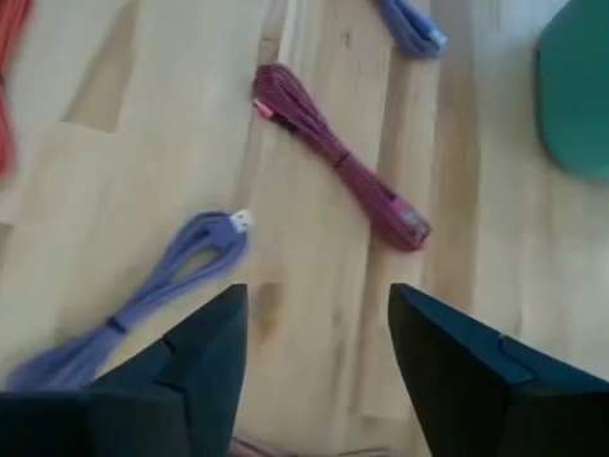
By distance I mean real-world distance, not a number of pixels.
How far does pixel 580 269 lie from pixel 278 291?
25.4 cm

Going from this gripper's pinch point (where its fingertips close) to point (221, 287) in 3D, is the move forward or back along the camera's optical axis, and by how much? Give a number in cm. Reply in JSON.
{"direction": "forward", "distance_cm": 14.9}

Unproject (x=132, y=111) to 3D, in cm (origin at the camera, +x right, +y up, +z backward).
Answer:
(-11.3, 7.7, -26.3)

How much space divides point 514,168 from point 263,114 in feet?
0.694

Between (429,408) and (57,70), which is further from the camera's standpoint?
(57,70)

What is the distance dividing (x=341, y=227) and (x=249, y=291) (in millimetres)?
79

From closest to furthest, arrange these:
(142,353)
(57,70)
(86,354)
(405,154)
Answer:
1. (142,353)
2. (86,354)
3. (57,70)
4. (405,154)

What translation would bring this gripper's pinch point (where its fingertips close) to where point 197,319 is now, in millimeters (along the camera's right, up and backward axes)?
(-27, 0, 29)

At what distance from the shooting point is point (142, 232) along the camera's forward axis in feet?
0.824

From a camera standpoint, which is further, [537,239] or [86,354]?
[537,239]

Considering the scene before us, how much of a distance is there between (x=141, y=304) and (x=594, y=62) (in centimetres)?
35.4

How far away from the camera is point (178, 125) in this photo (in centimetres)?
27.0

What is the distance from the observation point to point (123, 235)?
248 mm

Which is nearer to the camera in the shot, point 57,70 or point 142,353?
point 142,353

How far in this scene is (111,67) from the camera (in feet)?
0.868

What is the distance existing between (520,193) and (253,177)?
0.220m

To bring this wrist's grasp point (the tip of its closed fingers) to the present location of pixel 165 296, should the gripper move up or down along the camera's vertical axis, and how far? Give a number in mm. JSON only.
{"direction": "down", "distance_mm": 22}

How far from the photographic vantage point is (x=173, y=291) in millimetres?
240

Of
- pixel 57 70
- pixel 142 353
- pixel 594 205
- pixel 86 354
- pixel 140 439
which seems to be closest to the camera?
pixel 140 439

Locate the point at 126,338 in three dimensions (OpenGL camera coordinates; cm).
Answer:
(-10.5, -6.5, -23.7)

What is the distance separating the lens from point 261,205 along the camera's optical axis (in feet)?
0.909

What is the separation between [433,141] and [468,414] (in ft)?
0.932

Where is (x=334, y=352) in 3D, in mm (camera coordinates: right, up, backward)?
(19, -82, -272)

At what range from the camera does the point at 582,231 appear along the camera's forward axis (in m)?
0.351

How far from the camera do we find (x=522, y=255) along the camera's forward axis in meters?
0.329

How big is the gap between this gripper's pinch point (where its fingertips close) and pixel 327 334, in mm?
172

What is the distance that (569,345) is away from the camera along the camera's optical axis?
0.325 meters
